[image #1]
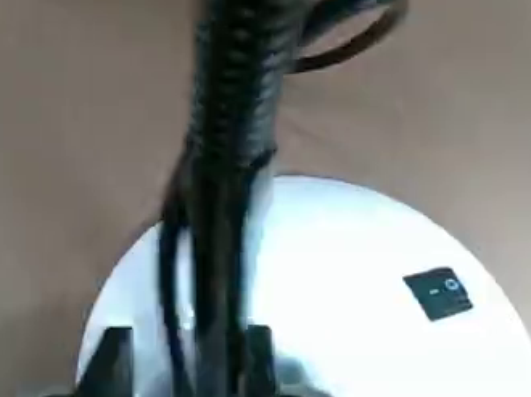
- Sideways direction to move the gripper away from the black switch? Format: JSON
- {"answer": "left"}
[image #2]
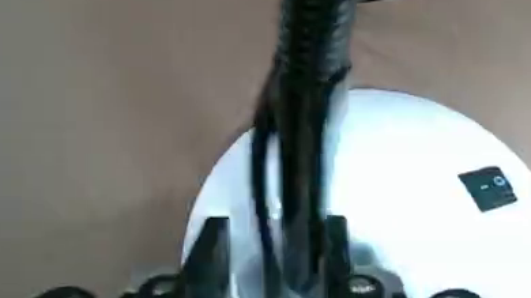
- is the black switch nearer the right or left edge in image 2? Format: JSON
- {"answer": "right"}
